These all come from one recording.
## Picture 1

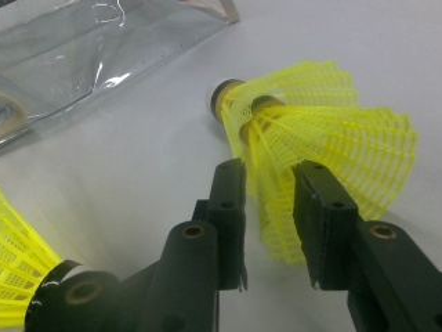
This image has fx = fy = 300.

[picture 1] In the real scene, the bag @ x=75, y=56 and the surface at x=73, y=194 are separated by 15.4 cm, point to point.
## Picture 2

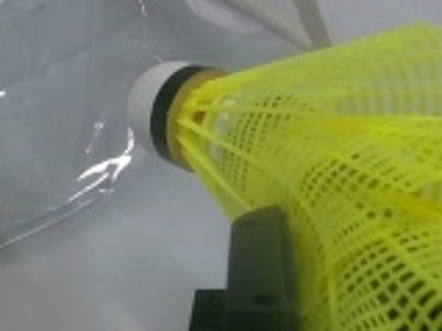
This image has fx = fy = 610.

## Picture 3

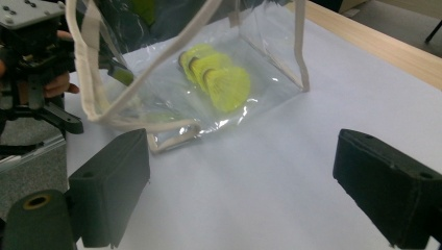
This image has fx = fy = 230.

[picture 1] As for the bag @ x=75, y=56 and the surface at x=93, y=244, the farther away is the bag @ x=75, y=56.
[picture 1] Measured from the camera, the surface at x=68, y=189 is 17.5 cm away.
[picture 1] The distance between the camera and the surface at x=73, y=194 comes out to 17.2 cm.
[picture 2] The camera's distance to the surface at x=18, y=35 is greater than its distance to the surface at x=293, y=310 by 29.8 cm.
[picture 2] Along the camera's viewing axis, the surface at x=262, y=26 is 33.6 cm out.
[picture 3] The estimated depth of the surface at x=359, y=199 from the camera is 8.4 cm.
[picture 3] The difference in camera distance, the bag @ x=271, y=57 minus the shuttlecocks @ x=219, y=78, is 8.7 cm.
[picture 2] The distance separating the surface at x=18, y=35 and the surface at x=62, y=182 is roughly 13.8 cm.
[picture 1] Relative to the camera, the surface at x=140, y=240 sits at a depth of 14.5 cm.
